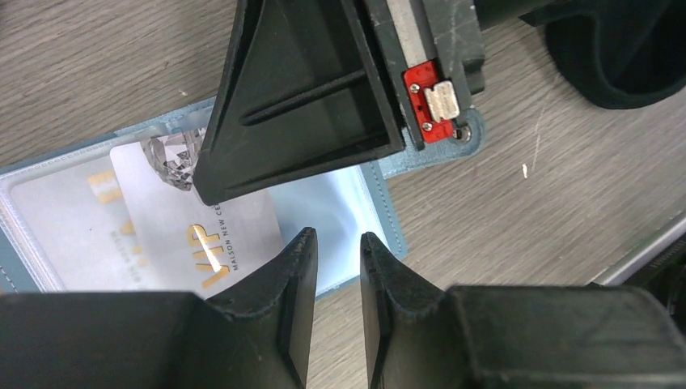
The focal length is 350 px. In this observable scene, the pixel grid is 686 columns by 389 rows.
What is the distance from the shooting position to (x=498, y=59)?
0.620 feet

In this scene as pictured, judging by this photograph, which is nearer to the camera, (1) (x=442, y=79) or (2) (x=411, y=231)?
(1) (x=442, y=79)

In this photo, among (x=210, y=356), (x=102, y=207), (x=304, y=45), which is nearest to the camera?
(x=210, y=356)

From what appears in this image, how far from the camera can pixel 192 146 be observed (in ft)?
0.450

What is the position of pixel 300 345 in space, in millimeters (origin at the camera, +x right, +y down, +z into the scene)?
(-13, 44, 104)

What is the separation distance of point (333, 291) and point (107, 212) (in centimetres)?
10.4

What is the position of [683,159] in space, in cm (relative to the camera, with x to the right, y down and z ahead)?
(24.1, -2.7, 24.4)

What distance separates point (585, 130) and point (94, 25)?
0.260 meters

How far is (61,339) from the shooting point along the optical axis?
0.031 m

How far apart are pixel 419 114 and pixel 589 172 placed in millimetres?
191

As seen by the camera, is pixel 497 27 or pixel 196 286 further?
pixel 497 27

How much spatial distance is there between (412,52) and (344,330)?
146 mm

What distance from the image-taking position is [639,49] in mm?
194

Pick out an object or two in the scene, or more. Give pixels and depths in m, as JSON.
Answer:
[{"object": "table", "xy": [97, 65], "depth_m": 0.136}, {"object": "pale credit card", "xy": [162, 226], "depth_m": 0.134}, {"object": "card holder", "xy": [320, 207], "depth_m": 0.155}]

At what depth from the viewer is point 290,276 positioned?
0.305 feet

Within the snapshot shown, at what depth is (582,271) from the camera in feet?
0.754

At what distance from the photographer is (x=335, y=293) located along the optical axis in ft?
0.589

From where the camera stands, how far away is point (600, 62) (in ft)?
0.624
